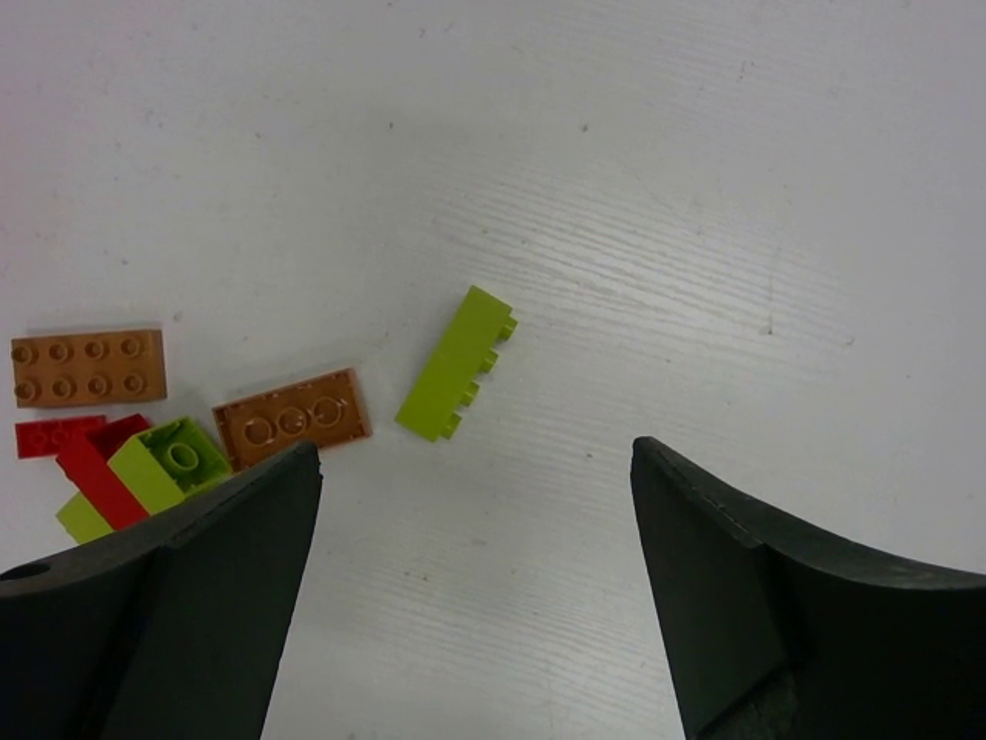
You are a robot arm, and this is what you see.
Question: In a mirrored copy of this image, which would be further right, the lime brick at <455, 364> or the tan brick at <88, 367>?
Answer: the tan brick

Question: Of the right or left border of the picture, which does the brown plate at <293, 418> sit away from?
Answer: right

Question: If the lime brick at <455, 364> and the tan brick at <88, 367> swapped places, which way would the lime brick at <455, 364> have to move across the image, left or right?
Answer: left

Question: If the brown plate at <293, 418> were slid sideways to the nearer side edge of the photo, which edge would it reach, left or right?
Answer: left

